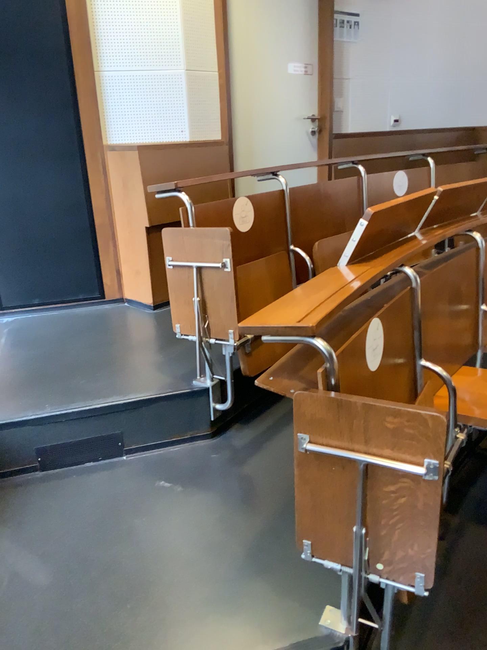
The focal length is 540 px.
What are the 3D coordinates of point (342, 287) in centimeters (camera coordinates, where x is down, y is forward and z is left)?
(-8, 133, -25)

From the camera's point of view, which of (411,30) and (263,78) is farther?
(411,30)

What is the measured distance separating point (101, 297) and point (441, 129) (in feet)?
10.2

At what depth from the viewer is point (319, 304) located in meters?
1.22

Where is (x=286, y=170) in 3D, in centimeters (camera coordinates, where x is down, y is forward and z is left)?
(-101, 370, -30)

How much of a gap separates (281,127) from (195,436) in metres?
2.35

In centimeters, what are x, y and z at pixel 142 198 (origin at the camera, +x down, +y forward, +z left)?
(-64, 287, 54)

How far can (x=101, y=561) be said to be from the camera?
155cm

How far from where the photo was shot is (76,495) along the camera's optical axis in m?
1.84

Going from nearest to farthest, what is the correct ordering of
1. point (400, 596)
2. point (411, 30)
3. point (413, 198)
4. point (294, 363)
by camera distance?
1. point (294, 363)
2. point (400, 596)
3. point (413, 198)
4. point (411, 30)

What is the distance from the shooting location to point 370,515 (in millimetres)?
1124

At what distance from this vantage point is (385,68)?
4.02m

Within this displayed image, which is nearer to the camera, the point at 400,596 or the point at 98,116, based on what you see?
the point at 400,596

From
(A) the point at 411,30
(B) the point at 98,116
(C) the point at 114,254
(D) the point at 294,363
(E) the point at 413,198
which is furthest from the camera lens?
(A) the point at 411,30

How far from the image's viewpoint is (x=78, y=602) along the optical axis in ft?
4.65

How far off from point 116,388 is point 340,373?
3.66 ft

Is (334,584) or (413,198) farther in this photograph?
(413,198)

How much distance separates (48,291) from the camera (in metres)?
3.08

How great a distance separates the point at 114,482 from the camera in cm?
191

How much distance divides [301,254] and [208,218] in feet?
1.53

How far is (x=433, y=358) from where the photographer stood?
1924mm

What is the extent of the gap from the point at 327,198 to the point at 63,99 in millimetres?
1460

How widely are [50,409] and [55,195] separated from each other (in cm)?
141
